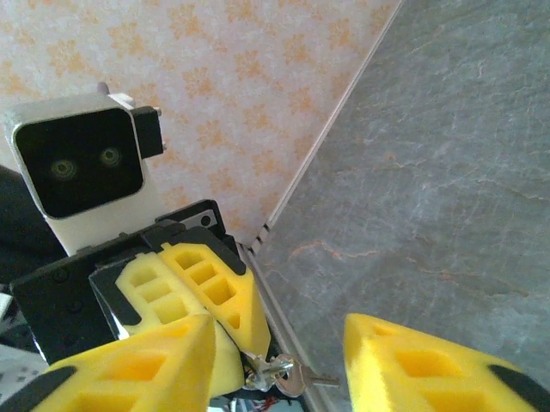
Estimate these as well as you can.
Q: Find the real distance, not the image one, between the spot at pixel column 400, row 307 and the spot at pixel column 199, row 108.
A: roughly 46.1 cm
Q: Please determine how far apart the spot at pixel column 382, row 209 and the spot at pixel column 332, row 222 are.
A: roughly 9.1 cm
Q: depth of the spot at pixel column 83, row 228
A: roughly 15.0 cm
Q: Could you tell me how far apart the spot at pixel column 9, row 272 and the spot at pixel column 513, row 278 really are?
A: roughly 36.3 cm
